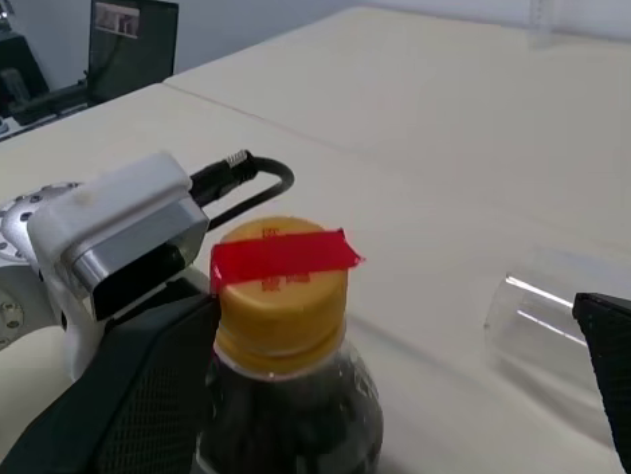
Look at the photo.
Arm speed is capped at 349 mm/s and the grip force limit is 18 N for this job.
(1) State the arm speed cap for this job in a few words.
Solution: 349 mm/s
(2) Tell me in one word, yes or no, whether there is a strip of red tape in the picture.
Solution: Yes
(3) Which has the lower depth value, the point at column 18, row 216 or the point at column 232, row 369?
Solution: The point at column 232, row 369
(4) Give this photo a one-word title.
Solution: Bottle
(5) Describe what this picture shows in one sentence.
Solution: A dark bottle with a yellow cap and a strip of red tape across it stands on a pale table, near a clear cylindrical container lying on its side and a robot arm with a cabled device attached.
